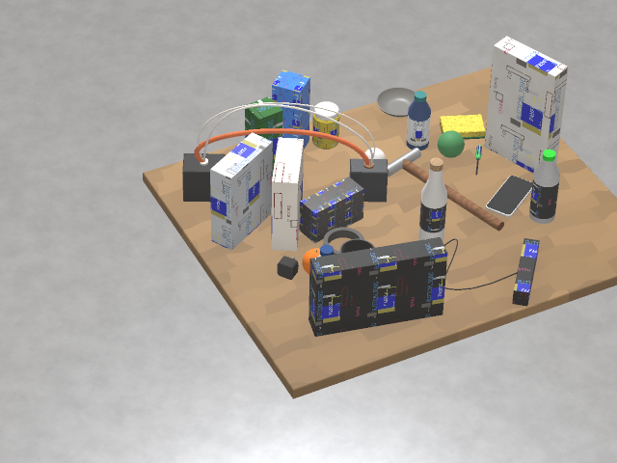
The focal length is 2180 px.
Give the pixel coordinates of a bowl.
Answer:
(395, 100)

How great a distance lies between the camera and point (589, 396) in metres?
5.841

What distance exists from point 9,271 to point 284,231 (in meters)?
1.373

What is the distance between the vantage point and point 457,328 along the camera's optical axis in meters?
4.916

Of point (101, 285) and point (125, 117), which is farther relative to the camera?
point (125, 117)

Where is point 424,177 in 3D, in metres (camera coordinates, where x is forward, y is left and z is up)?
(5.278, -0.282, 0.132)

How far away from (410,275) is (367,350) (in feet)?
0.636

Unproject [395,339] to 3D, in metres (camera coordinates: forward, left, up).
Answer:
(4.887, -0.196, -0.241)

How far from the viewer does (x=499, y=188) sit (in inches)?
207.55

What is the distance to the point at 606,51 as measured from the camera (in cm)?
700.1

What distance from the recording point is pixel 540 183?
511.3cm

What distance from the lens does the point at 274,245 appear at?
16.711ft

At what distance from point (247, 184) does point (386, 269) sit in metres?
0.432

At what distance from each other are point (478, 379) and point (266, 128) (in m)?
1.134

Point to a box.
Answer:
[524,103]

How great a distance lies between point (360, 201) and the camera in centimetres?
514.6

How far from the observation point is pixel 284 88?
5.238 metres

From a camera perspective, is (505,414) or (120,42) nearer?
(505,414)

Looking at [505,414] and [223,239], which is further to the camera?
[505,414]
